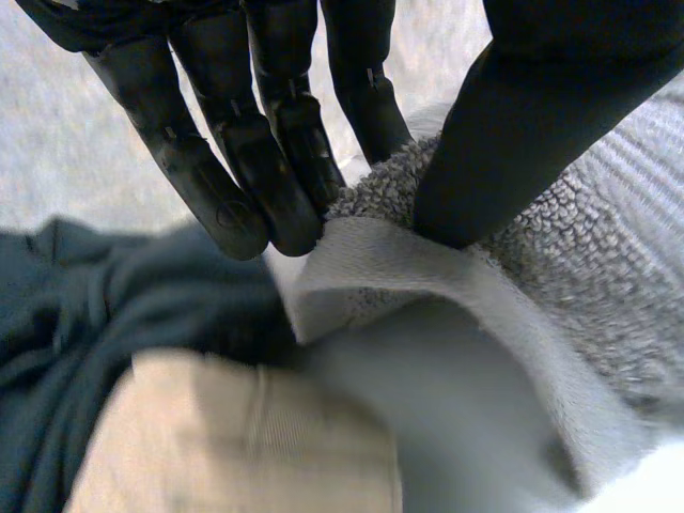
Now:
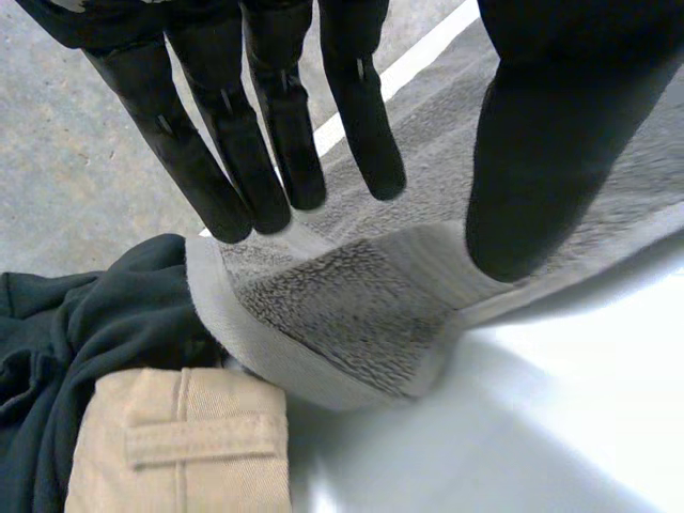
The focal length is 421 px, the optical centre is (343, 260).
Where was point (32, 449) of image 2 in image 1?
[39, 428]
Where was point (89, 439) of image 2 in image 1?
[113, 438]
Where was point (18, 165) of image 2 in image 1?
[91, 111]
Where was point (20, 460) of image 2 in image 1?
[22, 439]
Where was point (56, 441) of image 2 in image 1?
[70, 426]
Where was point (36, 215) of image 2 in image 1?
[97, 166]
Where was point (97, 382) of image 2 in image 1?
[136, 356]
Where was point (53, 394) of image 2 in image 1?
[79, 362]
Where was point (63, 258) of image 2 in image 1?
[114, 215]
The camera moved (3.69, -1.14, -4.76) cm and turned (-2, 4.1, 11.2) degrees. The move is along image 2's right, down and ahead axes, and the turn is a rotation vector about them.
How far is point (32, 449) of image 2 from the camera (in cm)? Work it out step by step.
In image 1: (39, 428)
Lens distortion: small
Without the rotation = (39, 428) rotated by (2, -4.1, -11.2) degrees = (36, 480)
Shift in y = 480 − 449 = 31 px
Pixels from centre = 480 − 260 = 220 px
Depth = (focal length × move down − pixels from centre × move ahead) ÷ shift = (421 × (-1.14) − 220 × (-4.76)) ÷ 31 = (-479.94 − (-1047.2)) ÷ 31 = 567.26 ÷ 31 = 18.3 cm
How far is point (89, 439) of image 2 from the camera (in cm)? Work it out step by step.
In image 1: (113, 438)
Lens distortion: small
Without the rotation = (113, 438) rotated by (2, -4.1, -11.2) degrees = (116, 473)
Shift in y = 473 − 439 = 34 px
Pixels from centre = 473 − 260 = 213 px
Depth = (focal length × move down − pixels from centre × move ahead) ÷ shift = (421 × (-1.14) − 213 × (-4.76)) ÷ 34 = (-479.94 − (-1013.88)) ÷ 34 = 533.94 ÷ 34 = 15.7 cm
